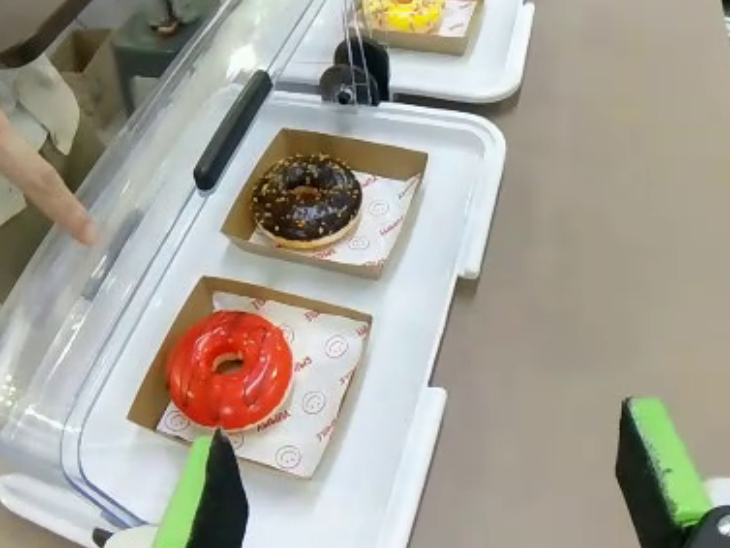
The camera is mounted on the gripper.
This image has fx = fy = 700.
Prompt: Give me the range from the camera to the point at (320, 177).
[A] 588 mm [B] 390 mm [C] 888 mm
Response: A

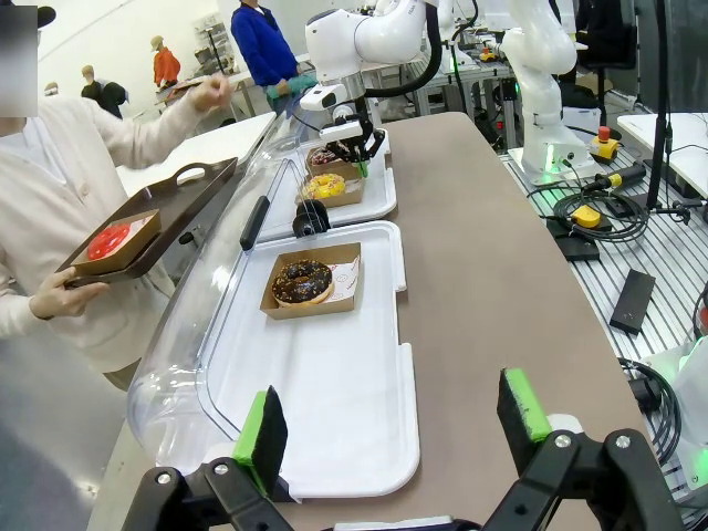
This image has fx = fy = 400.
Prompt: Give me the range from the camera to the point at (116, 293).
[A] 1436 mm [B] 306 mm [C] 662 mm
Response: C

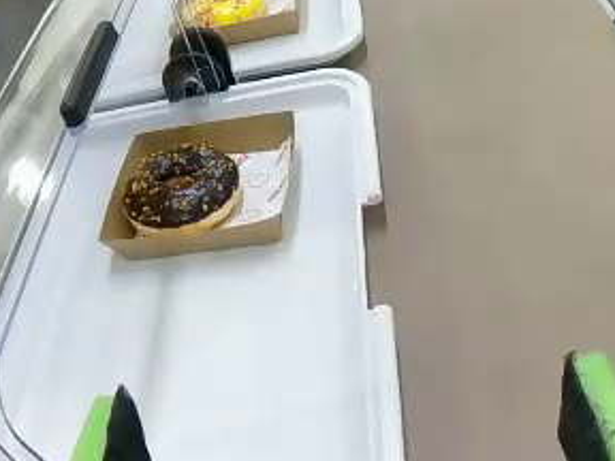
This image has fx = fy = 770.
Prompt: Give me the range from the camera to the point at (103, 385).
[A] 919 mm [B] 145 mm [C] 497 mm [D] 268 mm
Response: C

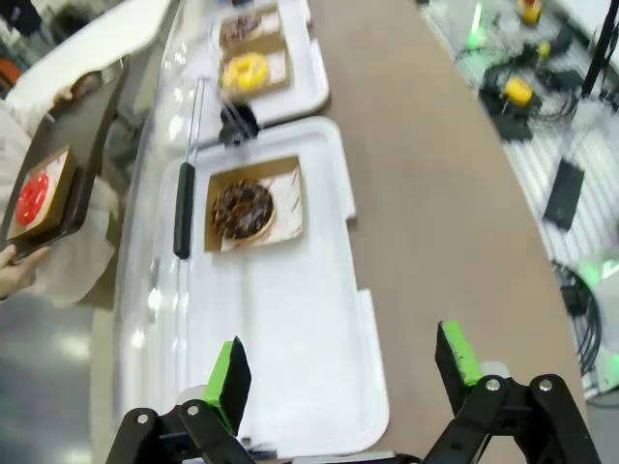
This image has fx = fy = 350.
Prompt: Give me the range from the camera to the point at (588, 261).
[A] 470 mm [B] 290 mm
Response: A

